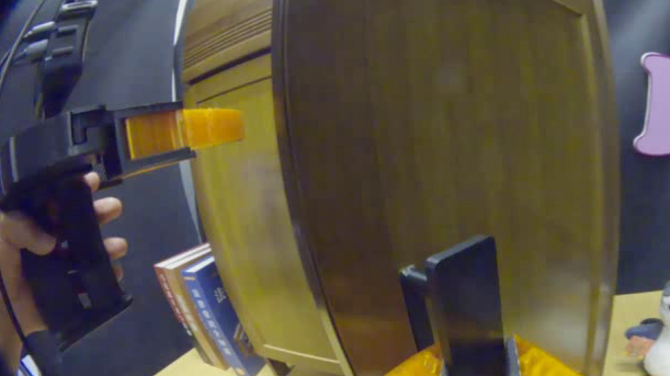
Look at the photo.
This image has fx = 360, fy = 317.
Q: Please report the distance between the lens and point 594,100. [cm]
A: 23.2
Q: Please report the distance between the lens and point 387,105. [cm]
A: 14.7
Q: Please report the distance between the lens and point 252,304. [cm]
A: 53.4
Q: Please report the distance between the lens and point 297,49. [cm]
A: 12.6
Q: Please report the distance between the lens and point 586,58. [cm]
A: 22.4
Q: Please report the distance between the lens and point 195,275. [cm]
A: 59.0
